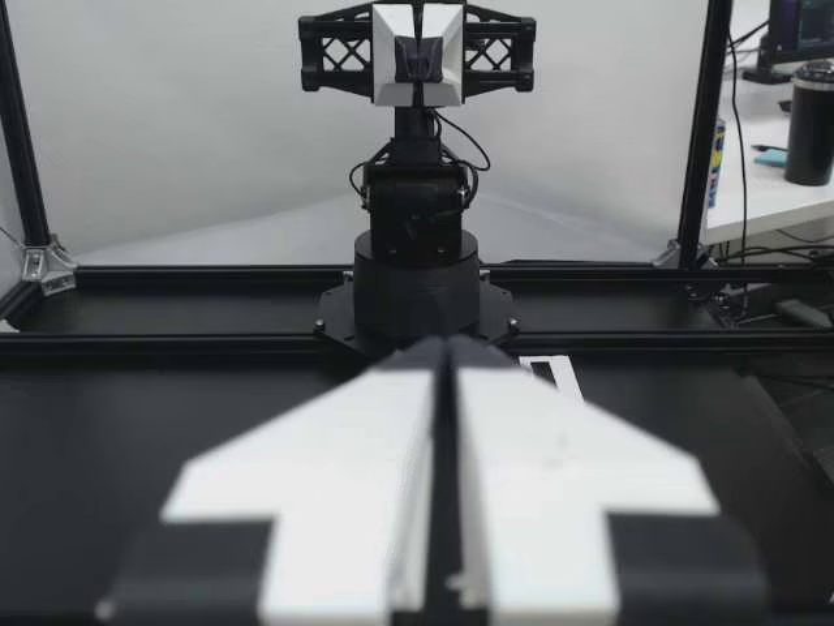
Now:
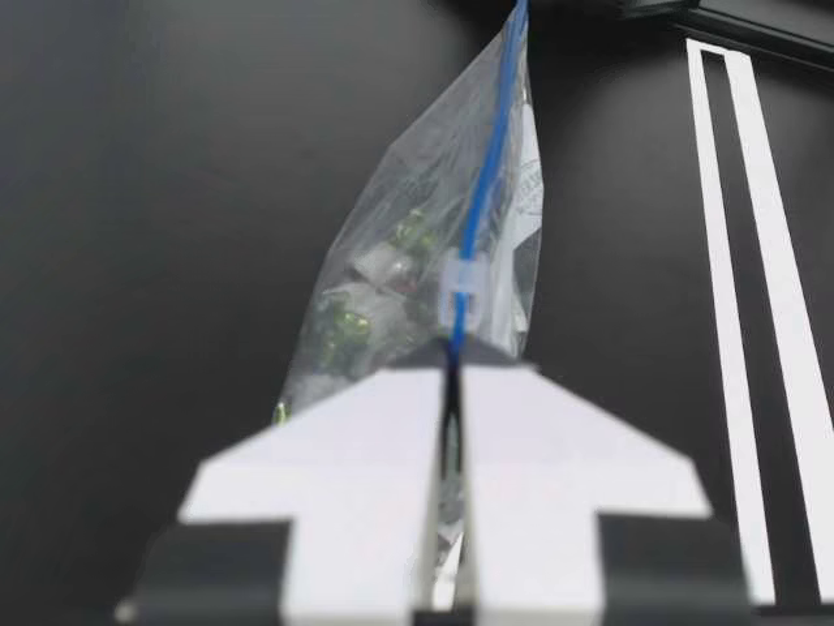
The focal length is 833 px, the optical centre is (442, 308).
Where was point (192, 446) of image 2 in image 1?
out of view
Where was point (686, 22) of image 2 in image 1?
[516, 346]
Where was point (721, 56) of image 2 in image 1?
[546, 362]
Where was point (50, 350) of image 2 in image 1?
out of view
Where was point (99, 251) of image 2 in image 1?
out of view
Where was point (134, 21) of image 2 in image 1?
[113, 473]
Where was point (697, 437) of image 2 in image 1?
out of view
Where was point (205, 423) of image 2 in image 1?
out of view
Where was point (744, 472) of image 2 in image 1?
out of view
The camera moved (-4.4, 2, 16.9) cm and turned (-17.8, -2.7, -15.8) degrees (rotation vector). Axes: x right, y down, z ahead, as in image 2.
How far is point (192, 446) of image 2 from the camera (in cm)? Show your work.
Match in image 1: out of view, so can't triangulate
Estimated depth ≈ 27.9 cm
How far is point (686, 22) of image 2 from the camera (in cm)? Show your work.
Match in image 1: (516, 346)
Lens distortion: small
With the camera's turn undone = (516, 346) rotated by (17.8, 2.7, 15.8) degrees = (581, 110)
Parallax in x = 581 - 686 = -105 px
Pixels from centre = 581 - 442 = 139 px
Depth = (focal length · move right - pixels from centre · move ahead) / parallax = (833 · (-4.4) - 139 · 16.9) / (-105) = (-3665.2 - 2349.1) / (-105) = -6014.3 / (-105) = 57.3 cm
